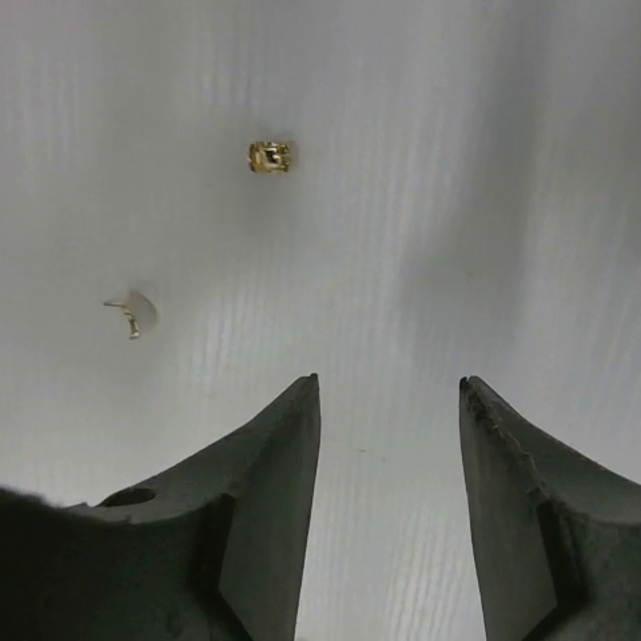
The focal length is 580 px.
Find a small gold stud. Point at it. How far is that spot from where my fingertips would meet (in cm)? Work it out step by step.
Where the fingertips would meet: pixel (387, 387), depth ≈ 15.0 cm
Small gold stud: pixel (269, 154), depth ≈ 17.4 cm
Ahead = object depth − fingertip depth = 17.4 − 15.0 = 2.4 cm
Right of the fingertips ≈ -3.6 cm
Down from the fingertips ≈ -6.7 cm
Straight-line distance = √(ahead² + right² + down²) = √(2.4² + (-3.6)² + (-6.7)²) = 8.0 cm
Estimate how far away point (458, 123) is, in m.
0.168
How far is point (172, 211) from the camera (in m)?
0.185
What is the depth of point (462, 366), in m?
0.199
